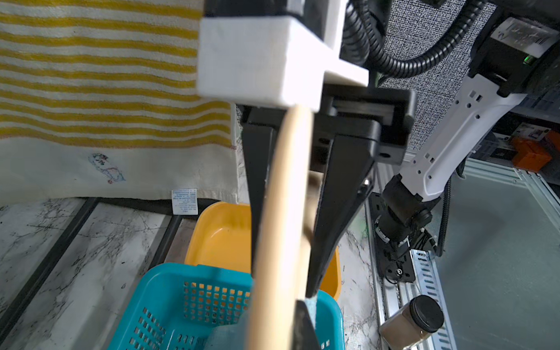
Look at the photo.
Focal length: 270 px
Of point (48, 134) and point (419, 206), the camera is closer to point (48, 134).
Measured point to point, point (229, 122) and point (419, 206) are 0.355 meters apart.
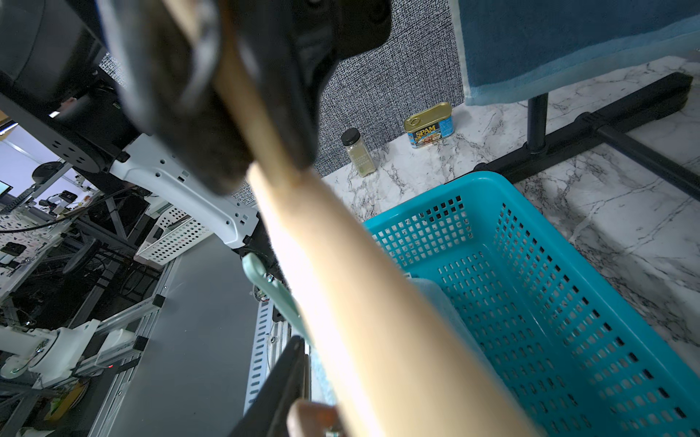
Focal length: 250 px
Of point (197, 300) and point (534, 259), the camera is closer to point (534, 259).
Measured point to point, point (140, 164) and point (114, 97) are 0.077 meters apart.
